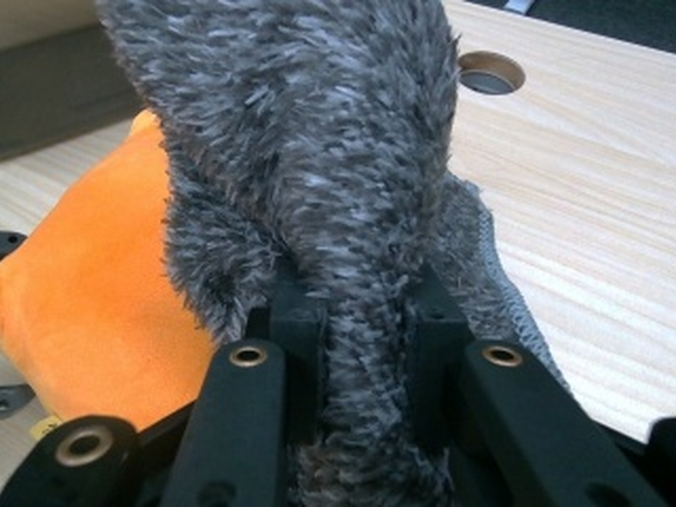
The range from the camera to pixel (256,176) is 3.4 inches.
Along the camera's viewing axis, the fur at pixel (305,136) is 3.2 inches out.
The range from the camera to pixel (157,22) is 3.1 inches.
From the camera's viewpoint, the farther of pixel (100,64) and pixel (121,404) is pixel (100,64).
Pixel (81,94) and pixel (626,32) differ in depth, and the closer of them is pixel (81,94).
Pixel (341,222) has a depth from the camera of 3.2 inches.
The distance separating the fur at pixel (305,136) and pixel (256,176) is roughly 0.5 inches.
